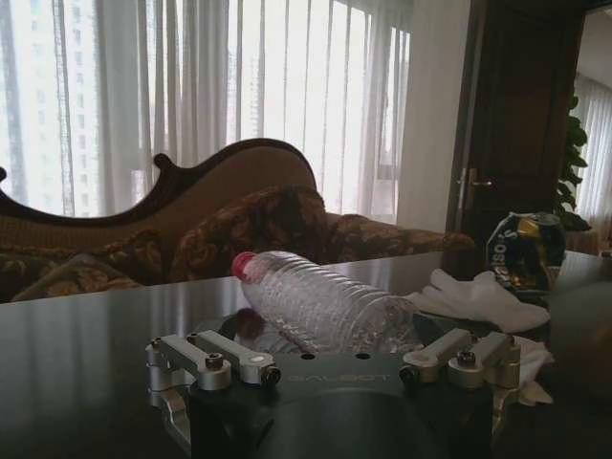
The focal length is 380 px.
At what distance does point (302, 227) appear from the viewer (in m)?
1.65

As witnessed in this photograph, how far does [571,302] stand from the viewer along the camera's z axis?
44.1cm

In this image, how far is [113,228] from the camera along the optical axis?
145.0 cm

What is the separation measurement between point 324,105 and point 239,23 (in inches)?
30.67

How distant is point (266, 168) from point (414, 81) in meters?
1.27

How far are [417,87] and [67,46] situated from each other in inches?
77.13

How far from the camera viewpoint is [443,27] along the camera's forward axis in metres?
2.23

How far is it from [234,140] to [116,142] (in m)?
0.68

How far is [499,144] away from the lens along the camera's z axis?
7.173 feet

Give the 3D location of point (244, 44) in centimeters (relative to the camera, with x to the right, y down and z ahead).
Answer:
(-38.9, -117.5, 233.5)

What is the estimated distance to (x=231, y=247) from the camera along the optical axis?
4.859 ft

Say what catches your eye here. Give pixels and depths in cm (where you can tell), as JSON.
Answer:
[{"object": "bottle", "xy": [321, 305]}, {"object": "crushed can", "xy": [522, 251], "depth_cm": 44.2}]

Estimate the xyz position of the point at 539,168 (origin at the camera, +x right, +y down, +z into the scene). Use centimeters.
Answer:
(145.9, -40.4, 234.3)

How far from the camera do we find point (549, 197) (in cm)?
242.1

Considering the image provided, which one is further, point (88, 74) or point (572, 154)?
point (572, 154)

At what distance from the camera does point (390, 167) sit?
3.22 meters

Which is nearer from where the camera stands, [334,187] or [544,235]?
[544,235]

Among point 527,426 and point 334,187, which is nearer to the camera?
point 527,426
